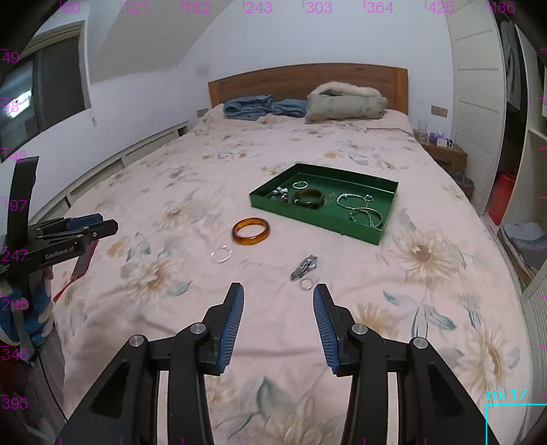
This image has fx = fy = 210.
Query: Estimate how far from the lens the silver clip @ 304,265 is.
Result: 331 millimeters
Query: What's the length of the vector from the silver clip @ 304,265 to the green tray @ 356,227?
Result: 115 millimeters
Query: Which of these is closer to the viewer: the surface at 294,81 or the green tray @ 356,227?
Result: The green tray @ 356,227
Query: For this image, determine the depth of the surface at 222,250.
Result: 383 millimeters
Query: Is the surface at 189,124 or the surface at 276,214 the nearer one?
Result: The surface at 276,214
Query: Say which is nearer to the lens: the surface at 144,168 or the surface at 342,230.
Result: The surface at 342,230
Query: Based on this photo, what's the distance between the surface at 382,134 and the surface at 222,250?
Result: 1081 millimeters
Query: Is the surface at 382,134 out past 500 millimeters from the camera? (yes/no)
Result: Yes
